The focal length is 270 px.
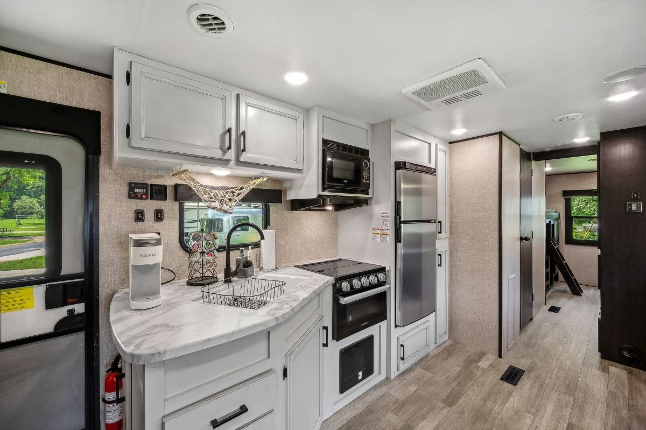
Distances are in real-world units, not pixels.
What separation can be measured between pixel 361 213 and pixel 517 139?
208 cm

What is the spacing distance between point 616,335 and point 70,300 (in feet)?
15.3

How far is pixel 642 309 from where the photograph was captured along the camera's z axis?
2621mm

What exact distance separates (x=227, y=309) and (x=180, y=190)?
0.96 metres

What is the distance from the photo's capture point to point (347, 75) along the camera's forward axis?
170 cm

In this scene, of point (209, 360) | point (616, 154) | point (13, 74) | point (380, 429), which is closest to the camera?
point (209, 360)

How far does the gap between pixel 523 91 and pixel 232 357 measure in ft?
8.02

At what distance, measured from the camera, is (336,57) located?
1508 mm

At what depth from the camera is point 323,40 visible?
1356 millimetres

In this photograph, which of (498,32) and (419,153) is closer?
(498,32)

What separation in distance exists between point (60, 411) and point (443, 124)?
350 centimetres

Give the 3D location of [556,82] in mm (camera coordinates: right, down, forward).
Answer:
(1519, -862, 1768)

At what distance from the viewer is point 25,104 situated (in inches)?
57.1

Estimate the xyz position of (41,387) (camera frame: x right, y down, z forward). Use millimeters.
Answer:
(-1582, 970, 1524)

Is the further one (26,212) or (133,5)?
(26,212)

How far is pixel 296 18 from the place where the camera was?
3.96ft

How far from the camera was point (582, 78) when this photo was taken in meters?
1.71

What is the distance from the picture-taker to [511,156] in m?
3.08

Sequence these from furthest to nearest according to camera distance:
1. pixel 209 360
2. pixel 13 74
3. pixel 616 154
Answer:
pixel 616 154 → pixel 13 74 → pixel 209 360

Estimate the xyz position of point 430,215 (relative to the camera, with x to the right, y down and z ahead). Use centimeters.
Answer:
(110, 1, 279)

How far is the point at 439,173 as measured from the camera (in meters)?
3.06

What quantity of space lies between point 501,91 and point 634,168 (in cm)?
202
